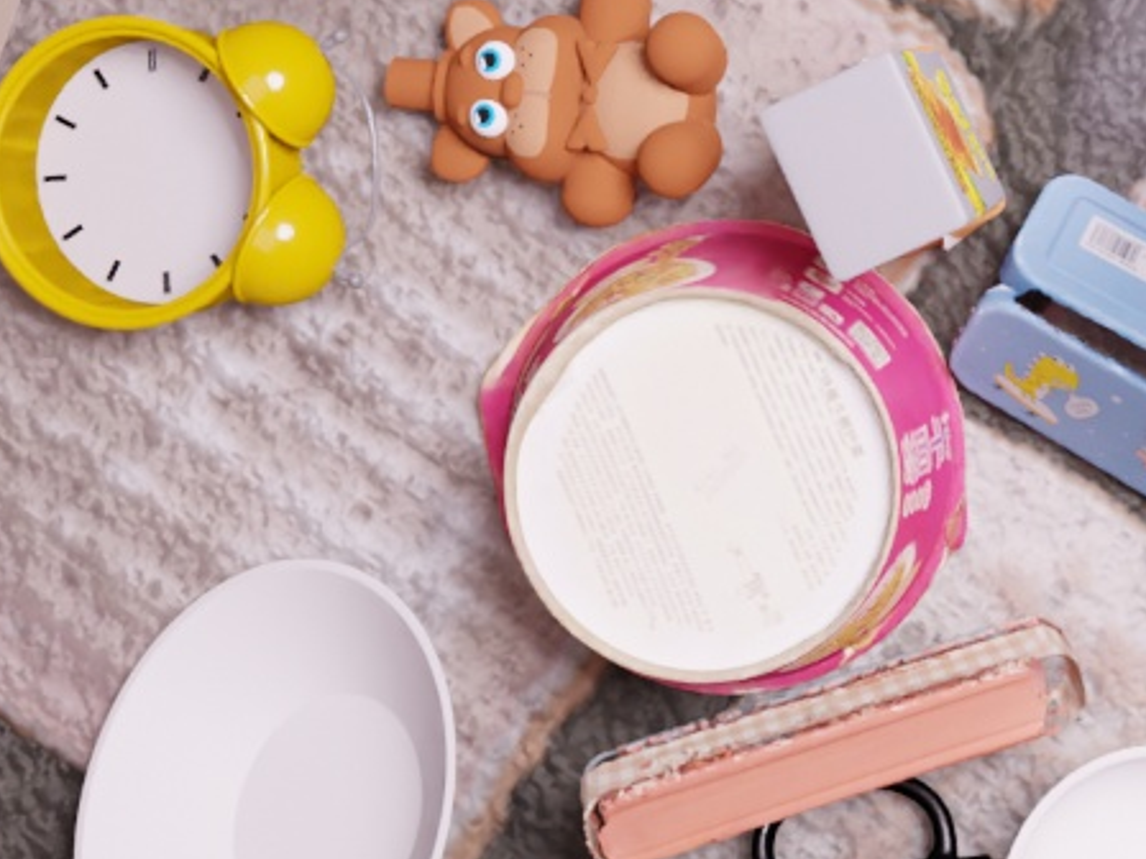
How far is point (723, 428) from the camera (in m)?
0.799
